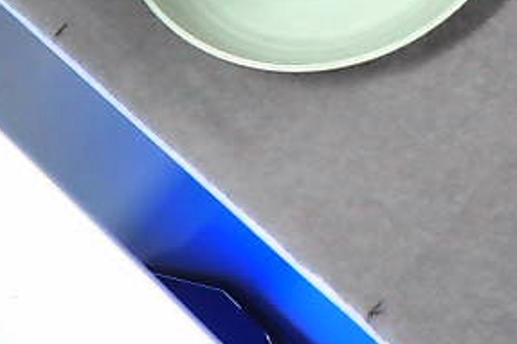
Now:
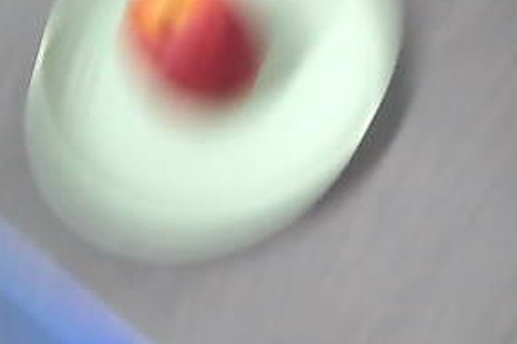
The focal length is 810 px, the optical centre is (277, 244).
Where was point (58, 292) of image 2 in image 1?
[140, 113]
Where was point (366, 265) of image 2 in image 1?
[480, 116]
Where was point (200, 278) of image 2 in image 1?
[294, 113]
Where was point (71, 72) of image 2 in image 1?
out of view
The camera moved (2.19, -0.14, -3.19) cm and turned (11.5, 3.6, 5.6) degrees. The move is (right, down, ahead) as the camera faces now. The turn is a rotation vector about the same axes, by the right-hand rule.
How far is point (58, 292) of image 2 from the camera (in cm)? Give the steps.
Same point in image 1: (140, 113)
Lens distortion: small
Corrected for the turn = (140, 113) rotated by (-11.5, -3.6, -5.6) degrees = (84, 292)
Disparity in x = 84 - 58 = 26 px
Pixels from centre = 84 - 277 = -193 px
Depth = (focal length * move right - pixels from centre * move ahead) / disparity = (810 * 2.19 - (-193) * (-3.19)) / 26 = (1773.9 - 615.67) / 26 = 1158.23 / 26 = 44.5 cm
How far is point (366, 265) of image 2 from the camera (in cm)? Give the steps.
Same point in image 1: (480, 116)
Lens distortion: small
Corrected for the turn = (480, 116) rotated by (-11.5, -3.6, -5.6) degrees = (419, 264)
Disparity in x = 419 - 366 = 53 px
Pixels from centre = 419 - 277 = 142 px
Depth = (focal length * move right - pixels from centre * move ahead) / disparity = (810 * 2.19 - 142 * (-3.19)) / 53 = (1773.9 - (-452.98)) / 53 = 2226.88 / 53 = 42.0 cm
